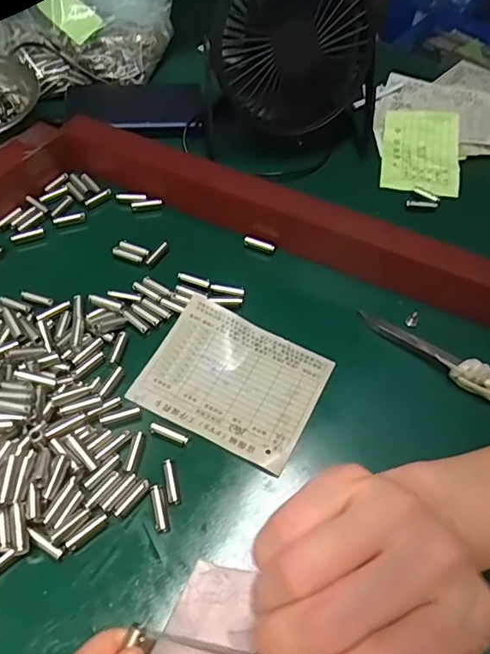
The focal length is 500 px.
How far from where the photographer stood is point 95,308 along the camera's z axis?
1.146ft

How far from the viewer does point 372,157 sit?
1.519 ft

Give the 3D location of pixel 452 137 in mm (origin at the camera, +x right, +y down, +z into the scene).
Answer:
(187, -170, 471)

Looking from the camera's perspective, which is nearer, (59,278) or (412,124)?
(59,278)

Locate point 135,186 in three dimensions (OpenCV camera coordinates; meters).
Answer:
(-0.092, -0.116, 0.422)

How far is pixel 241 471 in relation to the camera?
29.1 centimetres

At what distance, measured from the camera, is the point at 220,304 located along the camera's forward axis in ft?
1.149

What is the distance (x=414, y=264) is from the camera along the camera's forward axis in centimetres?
34.9

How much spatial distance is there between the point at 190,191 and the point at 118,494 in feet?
0.795

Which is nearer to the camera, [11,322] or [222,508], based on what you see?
[222,508]

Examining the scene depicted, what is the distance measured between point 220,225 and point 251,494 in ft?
0.713

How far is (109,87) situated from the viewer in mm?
507

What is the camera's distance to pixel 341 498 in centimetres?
16.3

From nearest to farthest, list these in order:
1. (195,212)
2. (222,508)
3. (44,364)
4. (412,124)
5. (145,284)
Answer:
(222,508) → (44,364) → (145,284) → (195,212) → (412,124)

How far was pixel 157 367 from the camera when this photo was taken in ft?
1.075

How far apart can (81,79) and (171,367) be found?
1.078ft

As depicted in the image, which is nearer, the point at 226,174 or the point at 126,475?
the point at 126,475

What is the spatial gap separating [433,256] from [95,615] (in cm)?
29.7

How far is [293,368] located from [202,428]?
2.89 inches

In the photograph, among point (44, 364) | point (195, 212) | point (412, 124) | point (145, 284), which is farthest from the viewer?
point (412, 124)

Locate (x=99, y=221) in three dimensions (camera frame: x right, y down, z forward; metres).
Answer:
(-0.117, -0.084, 0.406)

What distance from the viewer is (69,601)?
0.809 ft

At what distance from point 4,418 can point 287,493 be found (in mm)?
166
